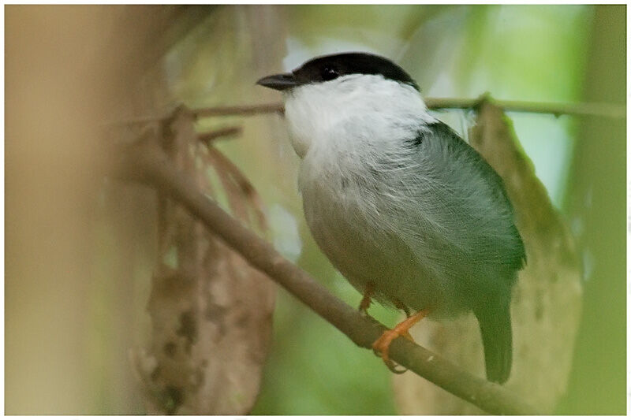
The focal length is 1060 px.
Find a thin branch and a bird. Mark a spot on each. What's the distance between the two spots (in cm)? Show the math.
Thin branch: at (432, 103), depth ≈ 28.8 cm
Bird: at (401, 198), depth ≈ 26.8 cm
Difference across the image ≈ 2.8 cm
Depth difference = 28.8 - 26.8 = 2.0 cm
Distance = √(difference across the image² + depth difference²) = √(2.8² + 2.0²) = 3.4 cm
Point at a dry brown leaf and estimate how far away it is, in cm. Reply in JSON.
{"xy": [531, 291], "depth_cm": 28.9}
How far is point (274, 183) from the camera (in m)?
0.291
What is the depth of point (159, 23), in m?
0.290
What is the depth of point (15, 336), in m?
0.288
